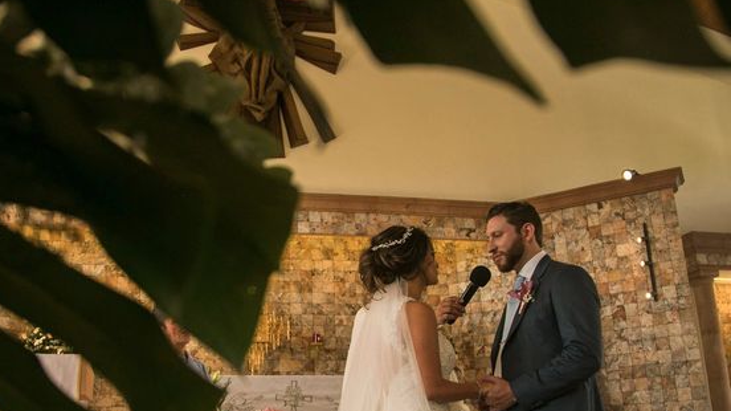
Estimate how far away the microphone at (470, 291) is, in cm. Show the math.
Edge pixels: (484, 265), (452, 323)
Real size parallel to the image plane ≈ 29.1 cm
Apparent size = √((484 - 452)² + (323 - 265)²) = 66 px
Focal length ≈ 780 px
Depth = focal length × real size / apparent size = 780 × 29.1 / 66 = 343.9 cm
